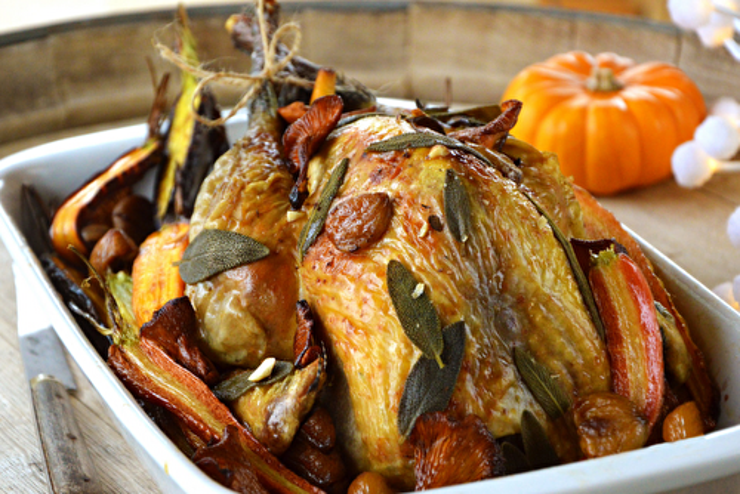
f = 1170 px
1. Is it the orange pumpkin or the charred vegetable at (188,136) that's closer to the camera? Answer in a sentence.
Depth-wise, of the orange pumpkin and the charred vegetable at (188,136), the nearer is the charred vegetable.
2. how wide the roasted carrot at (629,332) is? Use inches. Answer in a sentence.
The real width of the roasted carrot at (629,332) is roughly 0.9 inches.
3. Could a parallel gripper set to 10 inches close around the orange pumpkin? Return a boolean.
True
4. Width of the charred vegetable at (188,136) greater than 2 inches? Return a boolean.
False
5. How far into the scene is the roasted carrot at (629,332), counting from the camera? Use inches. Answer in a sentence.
In this image, the depth of the roasted carrot at (629,332) is roughly 19.4 inches.
